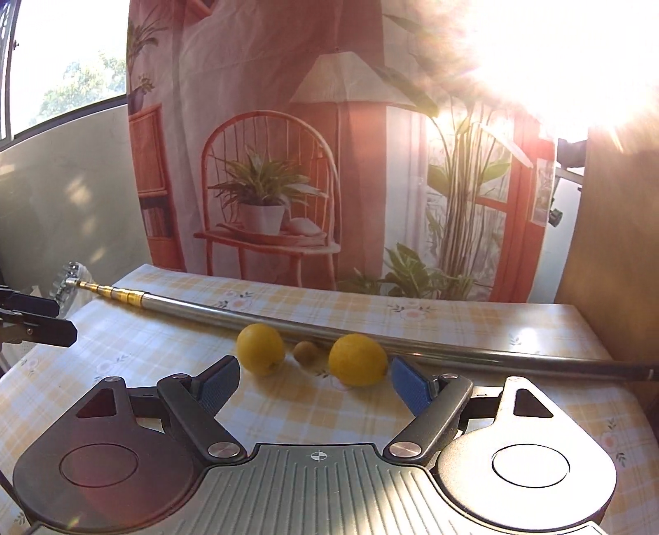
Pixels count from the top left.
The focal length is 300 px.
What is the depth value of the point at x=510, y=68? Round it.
approximately 17in

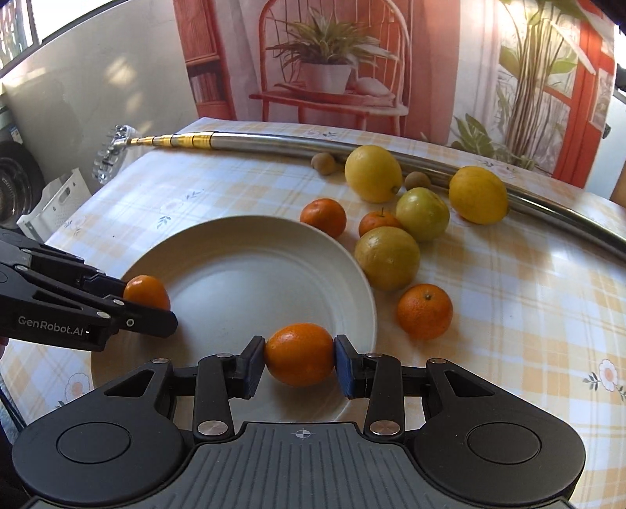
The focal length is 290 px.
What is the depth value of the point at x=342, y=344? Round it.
approximately 5in

